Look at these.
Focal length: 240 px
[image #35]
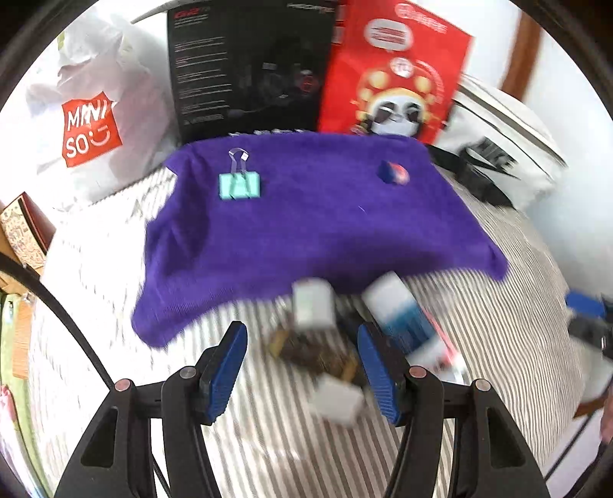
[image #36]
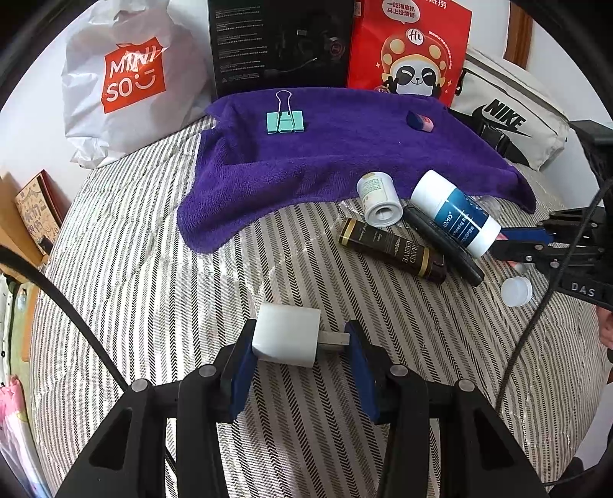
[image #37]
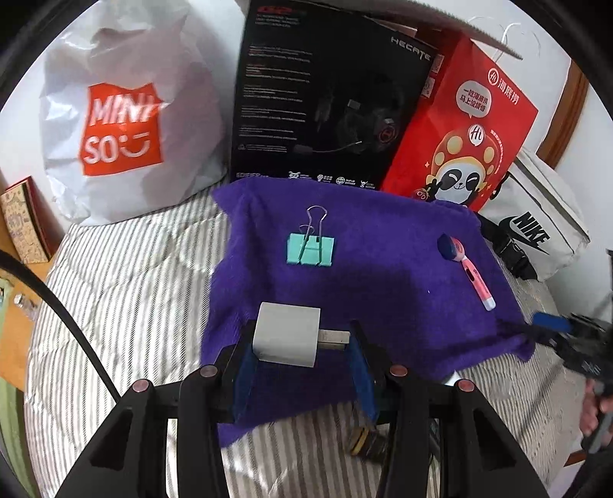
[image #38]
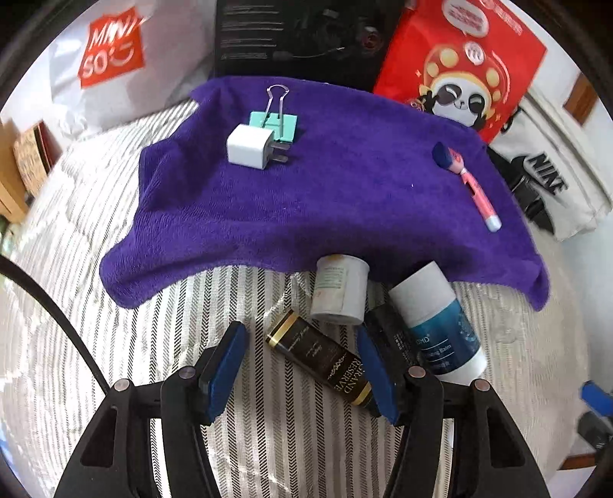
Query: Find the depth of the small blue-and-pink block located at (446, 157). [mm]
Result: ~206 millimeters
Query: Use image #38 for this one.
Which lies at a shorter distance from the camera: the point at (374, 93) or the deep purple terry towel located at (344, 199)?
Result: the deep purple terry towel located at (344, 199)
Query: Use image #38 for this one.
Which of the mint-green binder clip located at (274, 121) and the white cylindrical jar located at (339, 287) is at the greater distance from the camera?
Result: the mint-green binder clip
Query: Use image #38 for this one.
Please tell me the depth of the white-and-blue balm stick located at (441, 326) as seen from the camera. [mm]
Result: ~108 millimeters
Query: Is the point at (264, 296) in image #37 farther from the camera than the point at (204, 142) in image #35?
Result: no
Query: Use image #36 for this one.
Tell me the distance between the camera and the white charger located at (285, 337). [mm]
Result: ~99 millimeters
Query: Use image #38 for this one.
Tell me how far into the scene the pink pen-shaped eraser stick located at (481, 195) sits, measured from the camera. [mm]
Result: ~196 millimeters
